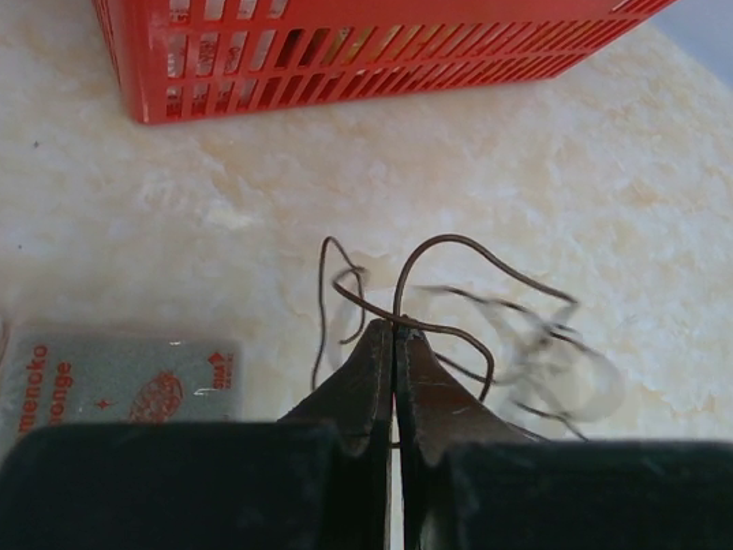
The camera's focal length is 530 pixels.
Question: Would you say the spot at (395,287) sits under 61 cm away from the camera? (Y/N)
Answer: Y

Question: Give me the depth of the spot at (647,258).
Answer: approximately 49.6 cm

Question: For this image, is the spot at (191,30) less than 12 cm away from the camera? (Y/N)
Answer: N

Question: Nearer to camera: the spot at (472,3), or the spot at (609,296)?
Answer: the spot at (472,3)

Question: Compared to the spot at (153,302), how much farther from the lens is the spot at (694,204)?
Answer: approximately 23.6 cm

